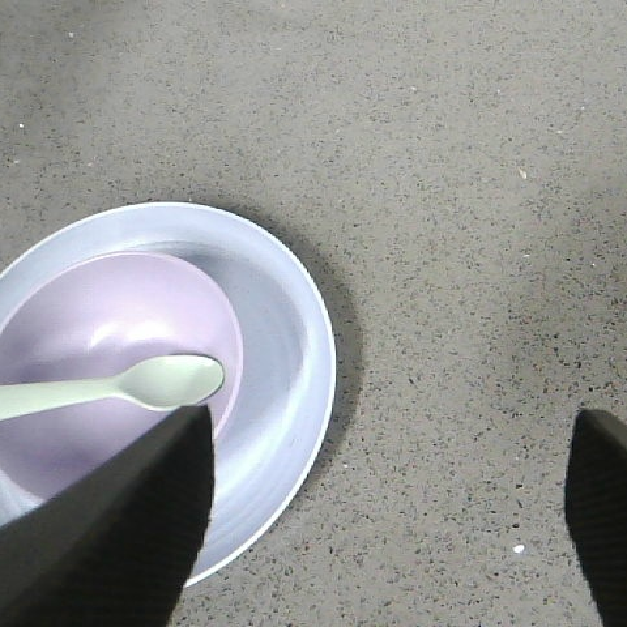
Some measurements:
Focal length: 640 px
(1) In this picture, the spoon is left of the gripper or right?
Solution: left
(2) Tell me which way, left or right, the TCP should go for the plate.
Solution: left
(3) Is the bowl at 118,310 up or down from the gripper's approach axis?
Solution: down
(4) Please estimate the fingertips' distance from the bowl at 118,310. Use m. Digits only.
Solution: 0.308
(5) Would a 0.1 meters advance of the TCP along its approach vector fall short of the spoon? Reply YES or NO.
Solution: YES.
